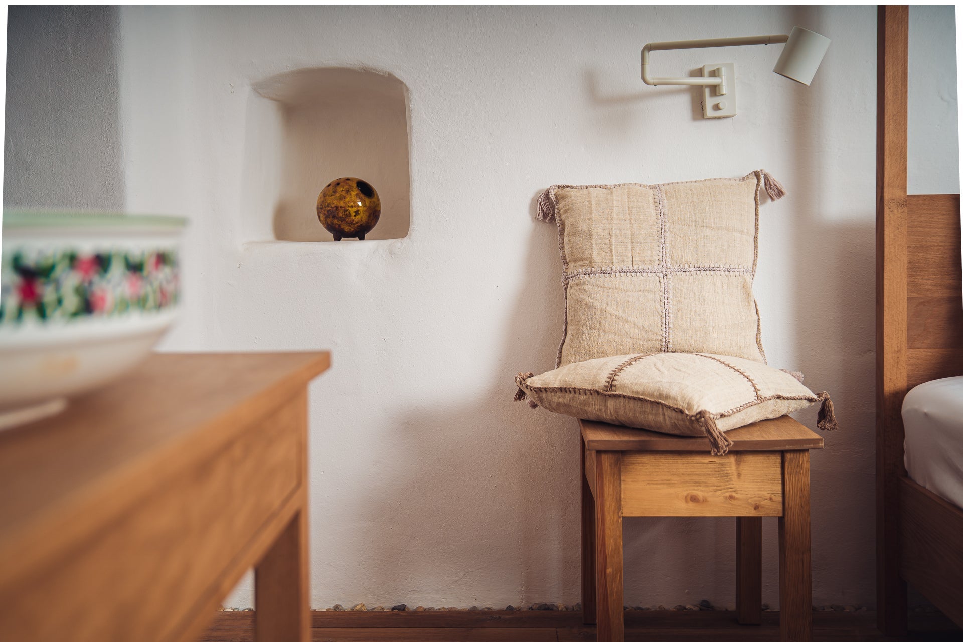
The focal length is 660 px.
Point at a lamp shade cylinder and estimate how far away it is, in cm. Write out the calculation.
Pixel: (801, 55)
Edges: (788, 77), (816, 33)
Apparent span = √((816 − 788)² + (77 − 33)²) = 52 px
True span ≈ 10.2 cm
Depth = focal length × true span ÷ apparent span = 660 × 10.2 ÷ 52 = 129.5 cm
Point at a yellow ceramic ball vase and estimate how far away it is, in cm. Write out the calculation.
Pixel: (349, 208)
Edges: (318, 208), (380, 207)
Apparent span = √((380 − 318)² + (208 − 207)²) = 62 px
True span ≈ 14.9 cm
Depth = focal length × true span ÷ apparent span = 660 × 14.9 ÷ 62 = 158.6 cm
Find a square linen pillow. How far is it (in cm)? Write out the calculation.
Pixel: (674, 392)
Edges: (518, 387), (830, 402)
Apparent span = √((830 − 518)² + (402 − 387)²) = 312 px
True span ≈ 53.1 cm
Depth = focal length × true span ÷ apparent span = 660 × 53.1 ÷ 312 = 112.3 cm
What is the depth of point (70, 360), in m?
0.50
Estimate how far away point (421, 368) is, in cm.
152.1
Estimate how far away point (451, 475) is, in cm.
152.3
